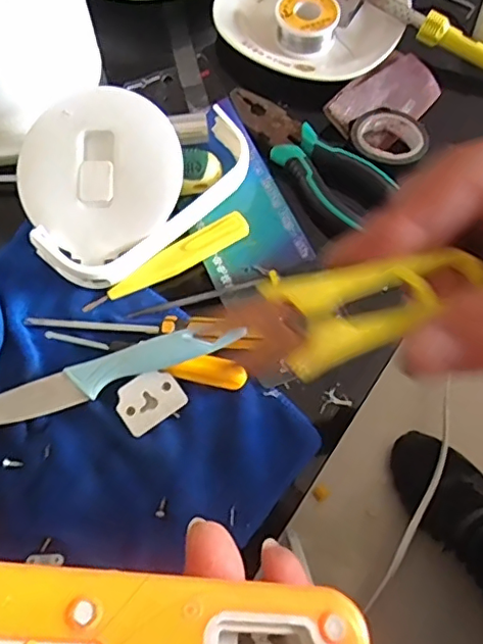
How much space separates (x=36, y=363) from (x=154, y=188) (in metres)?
0.142

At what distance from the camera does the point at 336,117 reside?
0.456m

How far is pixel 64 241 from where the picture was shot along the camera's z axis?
40.0cm

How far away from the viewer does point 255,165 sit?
0.441m

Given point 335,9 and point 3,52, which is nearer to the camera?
point 3,52

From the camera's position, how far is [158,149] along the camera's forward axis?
393 mm

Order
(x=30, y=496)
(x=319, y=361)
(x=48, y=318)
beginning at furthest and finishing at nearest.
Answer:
(x=48, y=318) → (x=30, y=496) → (x=319, y=361)

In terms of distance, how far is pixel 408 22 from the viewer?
0.477 m

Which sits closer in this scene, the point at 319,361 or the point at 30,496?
the point at 319,361

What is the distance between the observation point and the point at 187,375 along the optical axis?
372mm

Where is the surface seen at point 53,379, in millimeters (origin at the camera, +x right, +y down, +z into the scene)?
(-117, 36, 362)

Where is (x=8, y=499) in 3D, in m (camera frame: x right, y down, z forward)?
(-0.140, 0.106, 0.349)

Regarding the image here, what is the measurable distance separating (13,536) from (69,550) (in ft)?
0.113

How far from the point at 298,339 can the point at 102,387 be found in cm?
23.2

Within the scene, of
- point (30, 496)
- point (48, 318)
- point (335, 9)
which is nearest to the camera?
point (30, 496)

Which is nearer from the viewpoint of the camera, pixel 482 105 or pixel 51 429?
pixel 51 429

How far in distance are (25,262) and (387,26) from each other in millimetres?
359

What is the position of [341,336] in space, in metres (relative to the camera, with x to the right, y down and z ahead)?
(0.028, 0.004, 0.159)

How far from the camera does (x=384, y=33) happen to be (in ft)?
1.602

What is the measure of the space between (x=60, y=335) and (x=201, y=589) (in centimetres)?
28.0

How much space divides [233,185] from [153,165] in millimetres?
64

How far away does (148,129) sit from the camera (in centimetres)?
39.3

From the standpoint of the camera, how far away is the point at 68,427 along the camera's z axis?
36.5 centimetres
